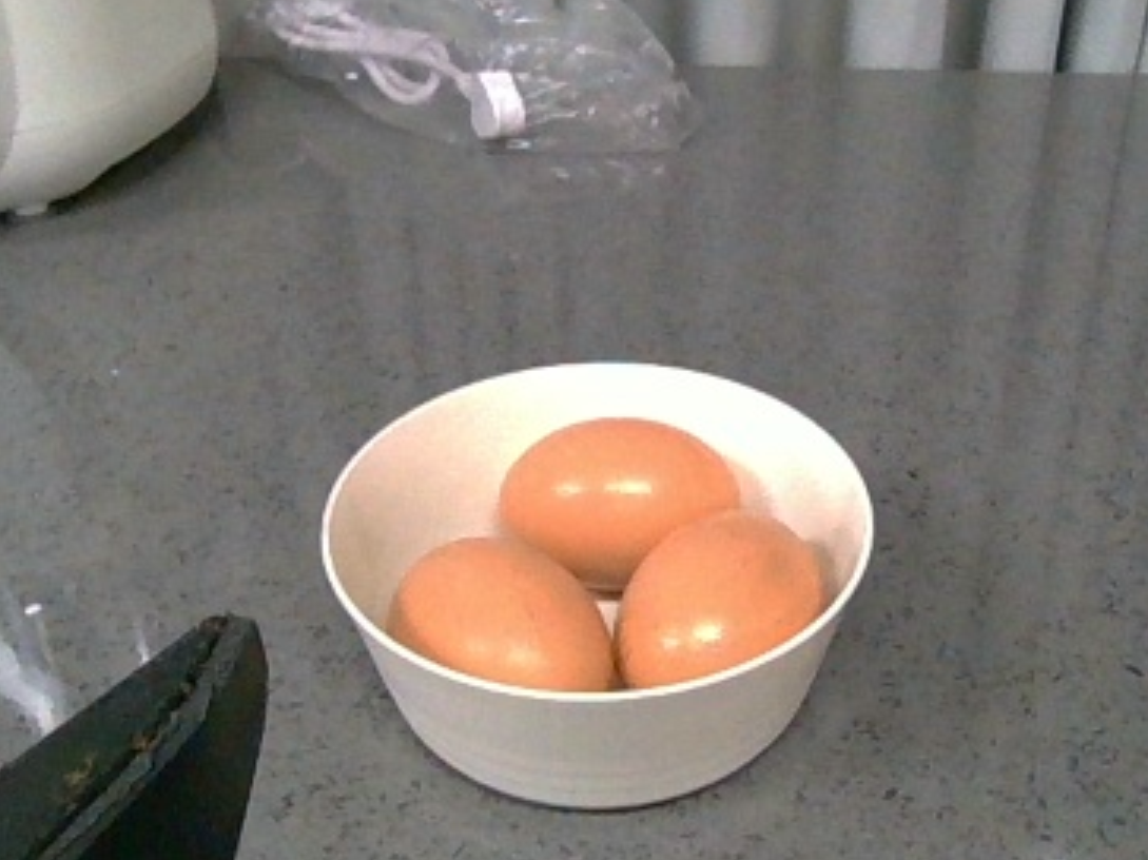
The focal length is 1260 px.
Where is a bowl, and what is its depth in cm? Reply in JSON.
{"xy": [415, 491], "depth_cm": 29.6}
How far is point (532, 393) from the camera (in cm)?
31.8
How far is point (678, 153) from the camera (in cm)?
60.8
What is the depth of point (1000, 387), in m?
0.414
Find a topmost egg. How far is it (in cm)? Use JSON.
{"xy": [599, 491], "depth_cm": 29.2}
